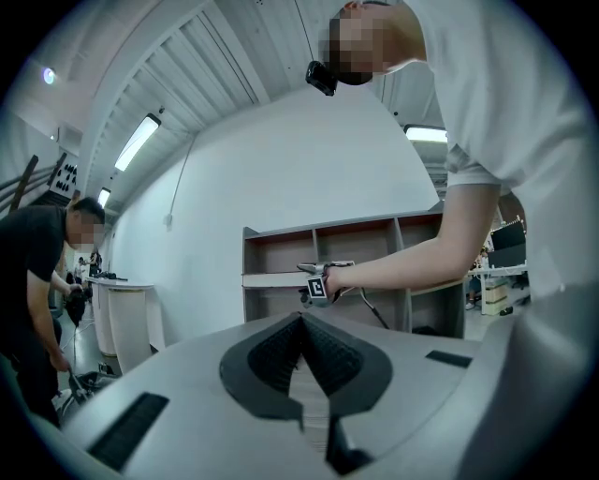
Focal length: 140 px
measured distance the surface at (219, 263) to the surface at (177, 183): 1.186 meters.
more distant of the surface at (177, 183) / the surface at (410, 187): The surface at (177, 183).
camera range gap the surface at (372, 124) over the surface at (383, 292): 0.197 meters.
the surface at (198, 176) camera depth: 1.062 meters.
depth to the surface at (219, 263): 0.795 meters.
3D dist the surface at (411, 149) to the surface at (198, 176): 1.647 meters.
